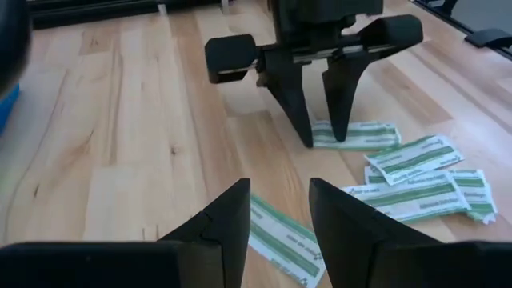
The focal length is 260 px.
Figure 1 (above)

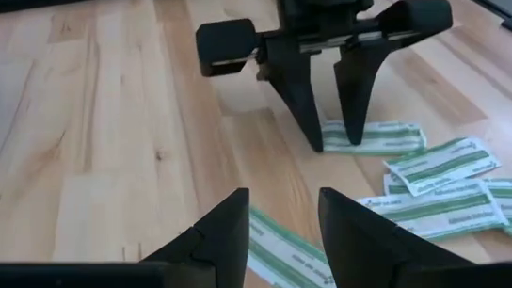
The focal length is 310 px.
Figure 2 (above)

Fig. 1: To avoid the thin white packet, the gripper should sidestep left.
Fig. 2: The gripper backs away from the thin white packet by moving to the left.
